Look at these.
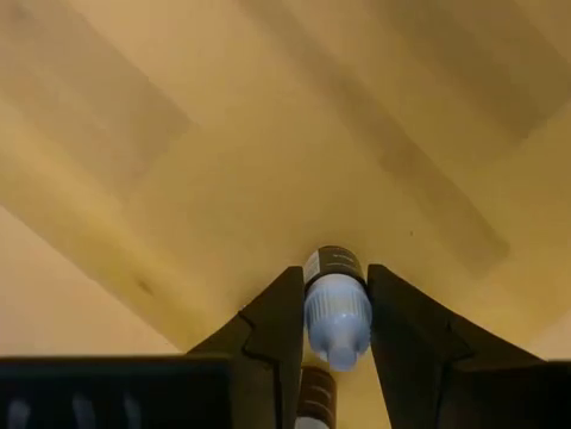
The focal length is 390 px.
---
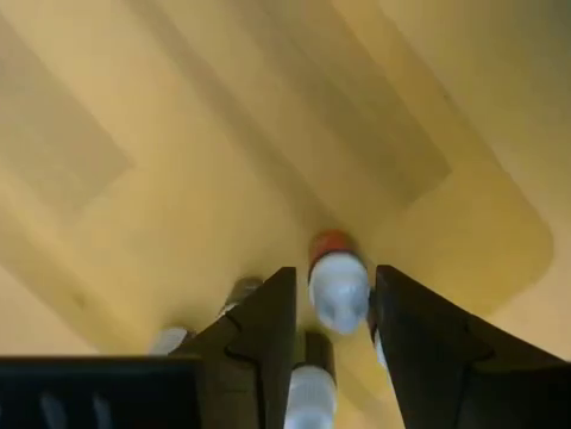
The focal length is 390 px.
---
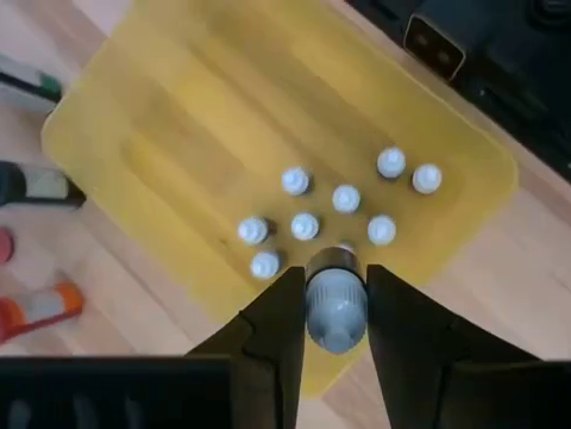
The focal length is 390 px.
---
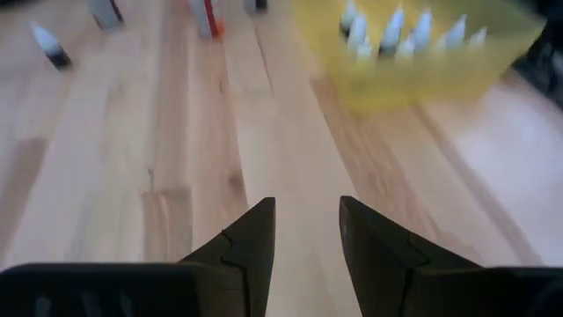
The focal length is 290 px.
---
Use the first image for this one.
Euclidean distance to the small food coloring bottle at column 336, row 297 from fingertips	0.019 m
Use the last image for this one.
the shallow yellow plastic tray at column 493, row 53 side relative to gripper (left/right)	right
